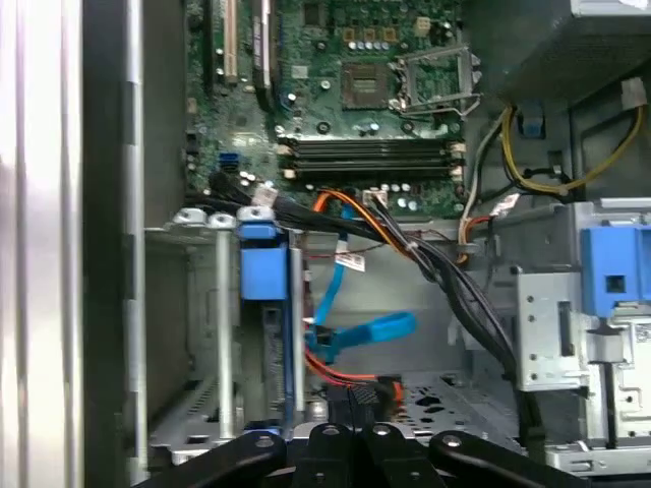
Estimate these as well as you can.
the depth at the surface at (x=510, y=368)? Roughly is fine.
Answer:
237 millimetres
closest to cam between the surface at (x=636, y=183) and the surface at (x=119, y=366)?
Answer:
the surface at (x=119, y=366)
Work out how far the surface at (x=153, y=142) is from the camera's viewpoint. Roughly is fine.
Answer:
244 millimetres
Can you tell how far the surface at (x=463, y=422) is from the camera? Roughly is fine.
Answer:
268 millimetres
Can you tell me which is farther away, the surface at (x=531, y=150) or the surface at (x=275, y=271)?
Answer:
the surface at (x=531, y=150)
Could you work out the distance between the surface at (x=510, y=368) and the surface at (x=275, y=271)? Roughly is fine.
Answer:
150 millimetres
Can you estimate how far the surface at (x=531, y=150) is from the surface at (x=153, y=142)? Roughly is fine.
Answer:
324 millimetres
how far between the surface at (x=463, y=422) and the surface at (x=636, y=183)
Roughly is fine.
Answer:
215 millimetres
